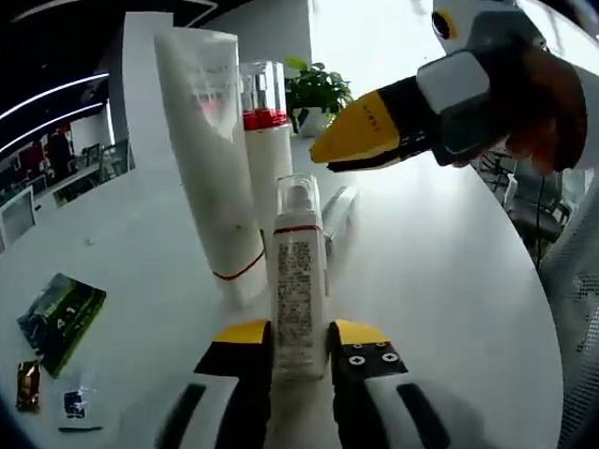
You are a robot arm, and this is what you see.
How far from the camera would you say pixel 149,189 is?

17.8 inches

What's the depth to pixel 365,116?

3.5 inches

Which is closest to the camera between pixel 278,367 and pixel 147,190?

Pixel 278,367

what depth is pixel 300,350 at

3.6 inches

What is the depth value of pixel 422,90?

2.9 inches

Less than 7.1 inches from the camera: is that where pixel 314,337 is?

Yes

